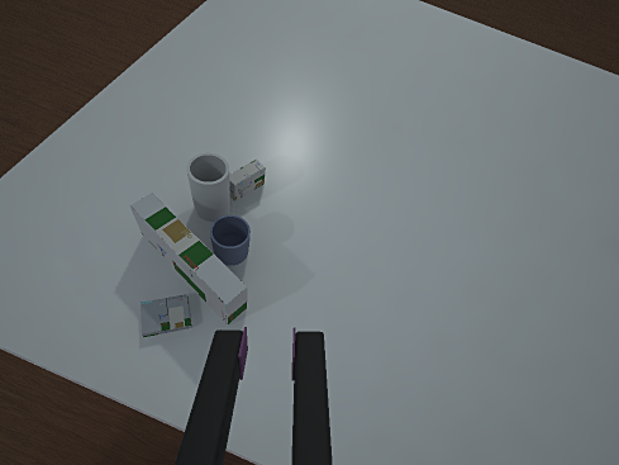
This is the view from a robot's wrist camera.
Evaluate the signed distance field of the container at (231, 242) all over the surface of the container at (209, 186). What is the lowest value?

2.4 centimetres.

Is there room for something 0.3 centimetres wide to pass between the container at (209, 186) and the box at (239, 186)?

Yes.

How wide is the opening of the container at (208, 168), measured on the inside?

4.2 centimetres.

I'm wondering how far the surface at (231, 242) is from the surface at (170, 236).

9.2 centimetres.

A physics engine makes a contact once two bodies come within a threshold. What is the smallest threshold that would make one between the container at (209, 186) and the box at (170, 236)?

4.1 centimetres.

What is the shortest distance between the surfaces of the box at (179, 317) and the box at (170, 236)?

1.1 centimetres.

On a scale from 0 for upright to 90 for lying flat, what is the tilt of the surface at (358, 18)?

90°.

